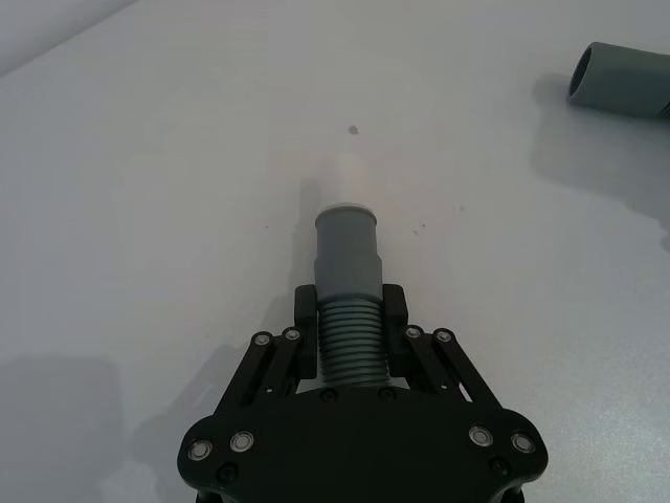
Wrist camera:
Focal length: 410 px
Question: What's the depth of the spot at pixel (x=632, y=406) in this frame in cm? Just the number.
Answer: 15.5

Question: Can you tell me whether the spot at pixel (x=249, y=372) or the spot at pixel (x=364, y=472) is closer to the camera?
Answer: spot at pixel (x=364, y=472)

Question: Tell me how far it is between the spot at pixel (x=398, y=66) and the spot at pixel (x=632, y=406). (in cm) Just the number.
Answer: 19.5

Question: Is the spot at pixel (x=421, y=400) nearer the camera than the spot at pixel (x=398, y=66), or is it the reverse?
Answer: spot at pixel (x=421, y=400)

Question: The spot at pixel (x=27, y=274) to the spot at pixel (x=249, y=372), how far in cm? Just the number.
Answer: 12.6

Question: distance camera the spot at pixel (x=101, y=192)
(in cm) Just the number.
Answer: 20.1

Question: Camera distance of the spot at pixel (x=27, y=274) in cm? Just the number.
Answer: 18.2

